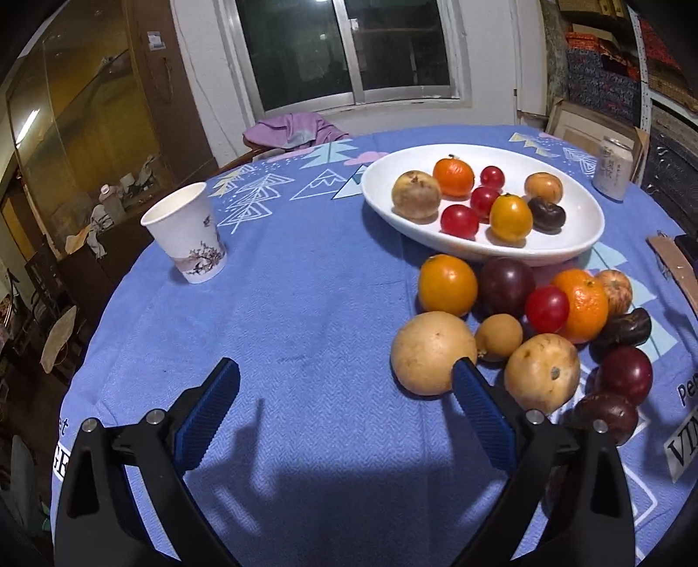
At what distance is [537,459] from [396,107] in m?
1.438

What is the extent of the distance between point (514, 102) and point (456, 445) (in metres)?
1.678

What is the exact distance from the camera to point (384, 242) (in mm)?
233

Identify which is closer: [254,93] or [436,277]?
[436,277]

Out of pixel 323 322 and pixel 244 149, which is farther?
pixel 244 149

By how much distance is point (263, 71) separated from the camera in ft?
3.403

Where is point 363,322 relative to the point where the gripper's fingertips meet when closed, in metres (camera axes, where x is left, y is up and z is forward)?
(-0.012, 0.012, 0.045)

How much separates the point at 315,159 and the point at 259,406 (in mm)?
424

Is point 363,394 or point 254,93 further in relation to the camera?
point 254,93

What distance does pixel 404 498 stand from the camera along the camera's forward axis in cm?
9.4

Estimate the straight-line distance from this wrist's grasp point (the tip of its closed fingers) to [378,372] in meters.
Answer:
0.029

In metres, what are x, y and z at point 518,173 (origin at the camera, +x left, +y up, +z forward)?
(-0.227, 0.149, 0.275)

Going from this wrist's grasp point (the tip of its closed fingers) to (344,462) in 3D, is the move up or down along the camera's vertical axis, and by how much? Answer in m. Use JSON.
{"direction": "down", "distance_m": 0.052}

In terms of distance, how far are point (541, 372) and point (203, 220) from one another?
10.64 inches

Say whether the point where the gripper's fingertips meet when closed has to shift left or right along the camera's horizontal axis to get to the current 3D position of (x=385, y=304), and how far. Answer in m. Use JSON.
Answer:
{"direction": "right", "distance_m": 0.028}

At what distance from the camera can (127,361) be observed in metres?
0.174

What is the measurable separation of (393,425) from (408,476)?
0.029 meters

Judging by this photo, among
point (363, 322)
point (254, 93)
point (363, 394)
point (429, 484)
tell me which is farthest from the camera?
point (254, 93)

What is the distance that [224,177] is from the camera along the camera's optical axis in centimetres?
49.8

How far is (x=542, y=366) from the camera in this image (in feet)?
0.318

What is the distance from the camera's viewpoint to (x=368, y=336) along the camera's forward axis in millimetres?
166

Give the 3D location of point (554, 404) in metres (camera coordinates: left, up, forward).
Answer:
(-0.100, -0.056, 0.090)

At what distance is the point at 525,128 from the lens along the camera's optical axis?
18.25 inches

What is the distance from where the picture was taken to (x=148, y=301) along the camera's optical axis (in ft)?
0.760

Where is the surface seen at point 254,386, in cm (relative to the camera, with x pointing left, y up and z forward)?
(5.6, -6.1, 15.2)

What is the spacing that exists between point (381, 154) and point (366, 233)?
0.780ft

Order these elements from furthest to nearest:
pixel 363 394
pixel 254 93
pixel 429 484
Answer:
pixel 254 93
pixel 363 394
pixel 429 484
